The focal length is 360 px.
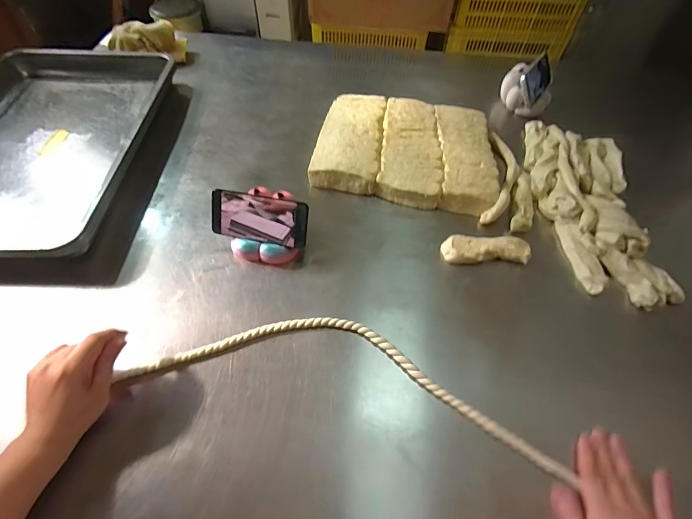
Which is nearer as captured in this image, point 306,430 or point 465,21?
point 306,430

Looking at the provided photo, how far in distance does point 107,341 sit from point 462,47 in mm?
2068

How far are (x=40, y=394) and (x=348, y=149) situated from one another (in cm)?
59.4

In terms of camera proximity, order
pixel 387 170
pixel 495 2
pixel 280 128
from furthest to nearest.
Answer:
pixel 495 2, pixel 280 128, pixel 387 170

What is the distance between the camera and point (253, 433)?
1.471 ft

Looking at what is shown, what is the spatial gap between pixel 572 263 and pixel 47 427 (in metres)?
0.76

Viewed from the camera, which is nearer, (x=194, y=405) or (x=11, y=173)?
(x=194, y=405)

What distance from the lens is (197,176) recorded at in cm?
72.6

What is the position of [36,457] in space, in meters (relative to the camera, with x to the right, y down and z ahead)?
(-0.324, 0.207, 0.379)

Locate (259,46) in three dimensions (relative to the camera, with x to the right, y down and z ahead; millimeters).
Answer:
(-247, -608, 1036)

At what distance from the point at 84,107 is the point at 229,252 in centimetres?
58.5

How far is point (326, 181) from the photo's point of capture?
0.70m

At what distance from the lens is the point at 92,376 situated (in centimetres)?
42.0

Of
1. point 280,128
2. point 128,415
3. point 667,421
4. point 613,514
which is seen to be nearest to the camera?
point 613,514

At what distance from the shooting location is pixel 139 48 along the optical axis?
96.1 centimetres

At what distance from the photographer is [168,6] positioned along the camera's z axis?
7.414 ft

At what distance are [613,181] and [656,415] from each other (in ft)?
2.77

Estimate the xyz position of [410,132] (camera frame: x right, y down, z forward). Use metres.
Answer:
(0.133, -0.262, 0.752)

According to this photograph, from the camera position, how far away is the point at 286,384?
0.48 metres

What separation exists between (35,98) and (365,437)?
1.06 metres

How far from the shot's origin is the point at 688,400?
102.1 cm

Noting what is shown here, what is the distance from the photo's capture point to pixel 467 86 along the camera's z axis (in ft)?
3.30

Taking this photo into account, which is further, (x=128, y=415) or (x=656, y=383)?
(x=656, y=383)
